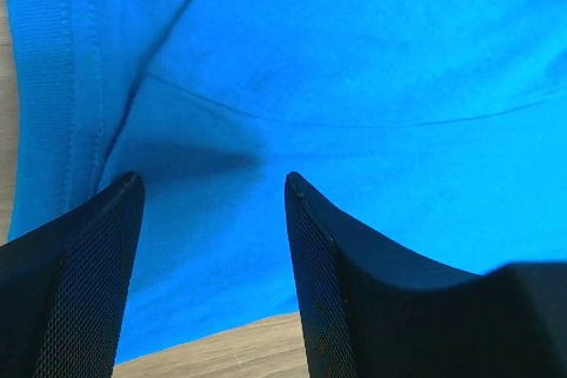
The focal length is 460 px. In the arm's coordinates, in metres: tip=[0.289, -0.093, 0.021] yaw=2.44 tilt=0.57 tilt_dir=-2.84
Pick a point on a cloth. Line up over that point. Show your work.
Cloth: pixel (362, 12)
Spot straight below the gripper: (203, 171)
Gap right in the picture ~ 0.055 m
Gap up in the picture ~ 0.050 m
Picture right, in the arm's axes = (cos(yaw), sin(yaw)) = (cos(2.44), sin(2.44)) = (-0.764, 0.645)
Picture up, in the arm's axes = (-sin(yaw), cos(yaw)) = (-0.645, -0.764)
Move = gap right * picture right + gap up * picture up = 0.055 * (-0.764, 0.645) + 0.050 * (-0.645, -0.764) = (-0.074, -0.003) m
Goal = tip + move = (0.289, -0.093) + (-0.074, -0.003) = (0.215, -0.096) m
Length of the move = sqrt((-0.074)**2 + (-0.003)**2) = 0.074 m
Lined up before the move (within 0.02 m)? 0.074 >= 0.02, so no
